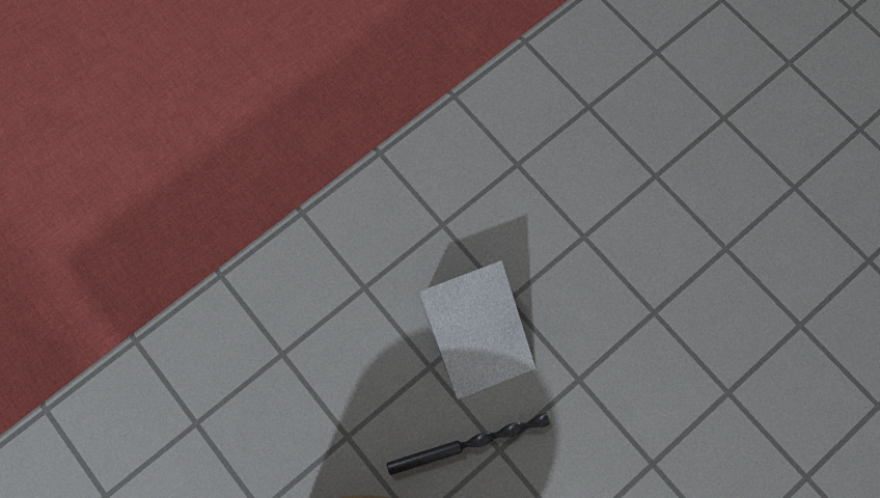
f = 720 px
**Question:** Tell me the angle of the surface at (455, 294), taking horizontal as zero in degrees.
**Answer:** 29°

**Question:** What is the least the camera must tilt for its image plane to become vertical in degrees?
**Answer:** 75°

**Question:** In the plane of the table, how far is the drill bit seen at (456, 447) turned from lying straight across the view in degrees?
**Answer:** 17°

